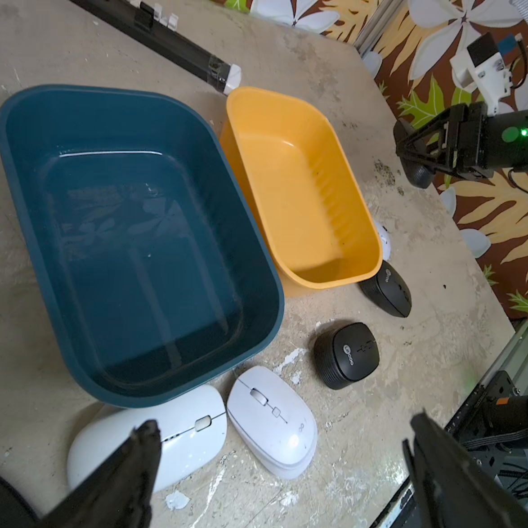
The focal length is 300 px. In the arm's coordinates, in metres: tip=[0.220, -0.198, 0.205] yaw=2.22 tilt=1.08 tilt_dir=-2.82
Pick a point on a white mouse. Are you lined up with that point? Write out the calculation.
White mouse: pixel (269, 414)
Where the gripper would land if lowered vertically: (176, 443)
Error right in the picture: about 0.076 m
Error up in the picture: about 0.020 m
Picture right, in the arm's axes = (cos(yaw), sin(yaw)) = (cos(2.22), sin(2.22)) = (-0.605, 0.797)
Picture up, in the arm's axes = (-sin(yaw), cos(yaw)) = (-0.797, -0.605)
Move = error right * picture right + error up * picture up = 0.076 * (-0.605, 0.797) + 0.020 * (-0.797, -0.605) = (-0.062, 0.048) m
Goal = tip + move = (0.220, -0.198) + (-0.062, 0.048) = (0.158, -0.150) m
Distance to move = sqrt((-0.062)^2 + 0.048^2) = 0.078 m
Lined up (within 0.02 m)? 0.078 >= 0.02, so no
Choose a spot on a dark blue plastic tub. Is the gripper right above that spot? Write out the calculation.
Dark blue plastic tub: pixel (158, 279)
Where the gripper would land if lowered vertically: (176, 443)
Error right in the picture: about -0.034 m
Error up in the picture: about 0.125 m
Picture right, in the arm's axes = (cos(yaw), sin(yaw)) = (cos(2.22), sin(2.22)) = (-0.605, 0.797)
Picture up, in the arm's axes = (-sin(yaw), cos(yaw)) = (-0.797, -0.605)
Move = error right * picture right + error up * picture up = -0.034 * (-0.605, 0.797) + 0.125 * (-0.797, -0.605) = (-0.079, -0.103) m
Goal = tip + move = (0.220, -0.198) + (-0.079, -0.103) = (0.141, -0.301) m
Distance to move = sqrt((-0.079)^2 + (-0.103)^2) = 0.130 m
Lined up (within 0.02 m)? 0.130 >= 0.02, so no
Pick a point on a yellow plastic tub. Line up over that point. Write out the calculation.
Yellow plastic tub: pixel (278, 139)
Where the gripper would land if lowered vertically: (176, 443)
Error right in the picture: about 0.078 m
Error up in the picture: about 0.356 m
Picture right, in the arm's axes = (cos(yaw), sin(yaw)) = (cos(2.22), sin(2.22)) = (-0.605, 0.797)
Picture up, in the arm's axes = (-sin(yaw), cos(yaw)) = (-0.797, -0.605)
Move = error right * picture right + error up * picture up = 0.078 * (-0.605, 0.797) + 0.356 * (-0.797, -0.605) = (-0.331, -0.153) m
Goal = tip + move = (0.220, -0.198) + (-0.331, -0.153) = (-0.111, -0.351) m
Distance to move = sqrt((-0.331)^2 + (-0.153)^2) = 0.365 m
Lined up already (within 0.02 m)? 0.365 >= 0.02, so no
